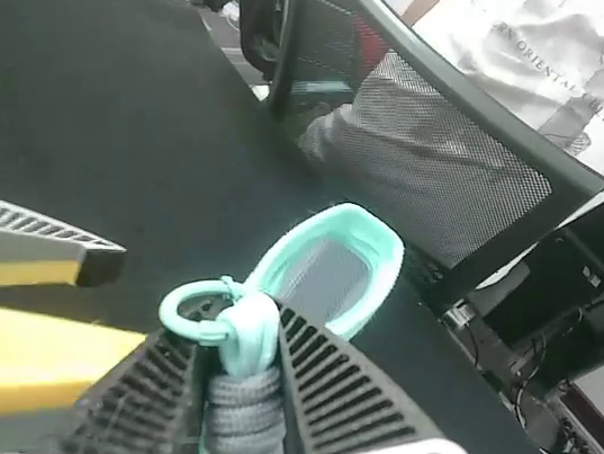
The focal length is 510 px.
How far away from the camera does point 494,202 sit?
0.521 m

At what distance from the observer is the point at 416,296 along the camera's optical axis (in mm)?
498

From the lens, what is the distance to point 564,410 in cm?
148.0

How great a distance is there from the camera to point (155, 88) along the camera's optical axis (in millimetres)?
512

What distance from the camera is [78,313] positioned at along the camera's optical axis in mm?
332

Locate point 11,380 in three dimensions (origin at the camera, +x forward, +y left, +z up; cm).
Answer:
(9.7, 5.6, -2.9)

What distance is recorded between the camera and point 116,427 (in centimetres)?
8.1

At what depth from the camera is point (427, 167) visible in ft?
1.817

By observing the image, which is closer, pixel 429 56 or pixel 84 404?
pixel 84 404

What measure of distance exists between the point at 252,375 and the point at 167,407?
2.2 cm

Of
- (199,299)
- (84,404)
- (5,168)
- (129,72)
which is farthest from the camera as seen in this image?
(129,72)

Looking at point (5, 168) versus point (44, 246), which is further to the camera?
point (5, 168)

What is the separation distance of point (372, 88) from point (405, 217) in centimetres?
15.4

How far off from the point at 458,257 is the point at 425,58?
231 millimetres

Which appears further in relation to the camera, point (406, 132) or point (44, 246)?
point (406, 132)

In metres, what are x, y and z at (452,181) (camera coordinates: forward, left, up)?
(0.541, -0.160, 0.048)

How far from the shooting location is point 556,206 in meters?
0.476

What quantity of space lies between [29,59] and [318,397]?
47.9cm

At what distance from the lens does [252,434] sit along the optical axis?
101mm

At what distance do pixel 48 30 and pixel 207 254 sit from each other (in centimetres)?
28.2

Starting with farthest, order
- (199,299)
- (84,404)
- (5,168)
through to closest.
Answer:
(5,168) → (199,299) → (84,404)

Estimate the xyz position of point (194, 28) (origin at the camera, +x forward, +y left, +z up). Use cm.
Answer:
(61.3, 12.9, 23.7)

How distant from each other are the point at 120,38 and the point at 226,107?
130 millimetres
